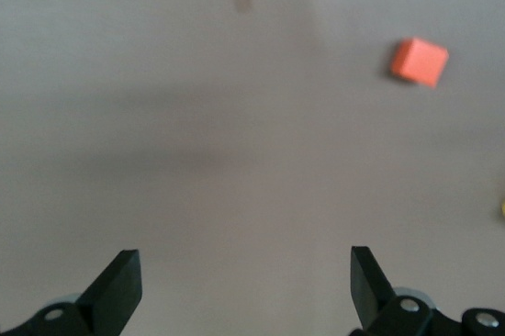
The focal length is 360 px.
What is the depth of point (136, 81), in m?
0.531
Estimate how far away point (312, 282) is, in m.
0.603
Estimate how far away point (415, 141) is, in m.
0.540
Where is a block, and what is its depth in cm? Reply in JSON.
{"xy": [419, 61], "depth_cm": 46.6}
